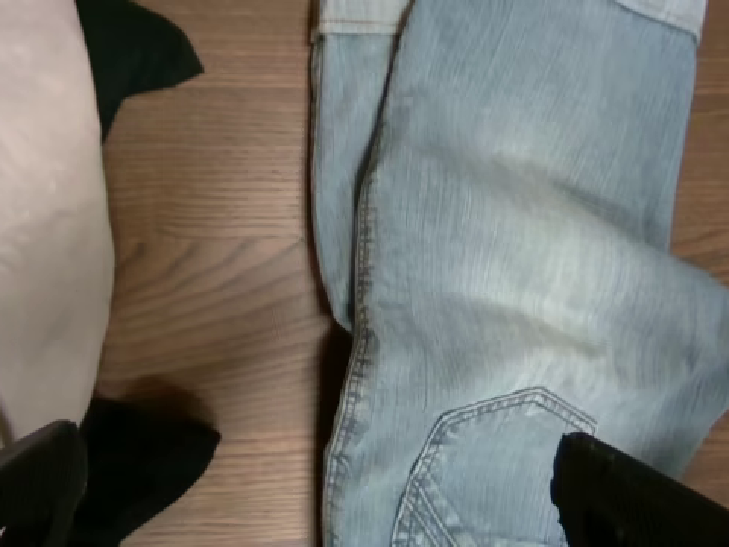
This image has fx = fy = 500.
pixel x=582, y=409 depth from viewpoint: 33.3 centimetres.
measured depth of pixel x=638, y=116: 35.7 centimetres.
Distance (pixel x=316, y=452, pixel x=511, y=85): 26.9 centimetres.
pixel x=275, y=277 depth from viewpoint: 30.0 centimetres.
distance pixel x=321, y=207 to pixel x=582, y=409: 21.5 centimetres.
foreground pick, pixel x=316, y=452 vs pixel x=38, y=256: Pixel x=38, y=256.
pixel x=321, y=207 depth value: 30.4 centimetres.
